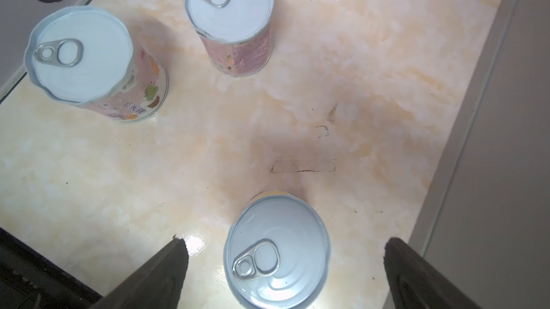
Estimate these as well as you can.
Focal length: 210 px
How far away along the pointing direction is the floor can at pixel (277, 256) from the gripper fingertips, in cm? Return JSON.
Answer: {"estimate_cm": 3.3}
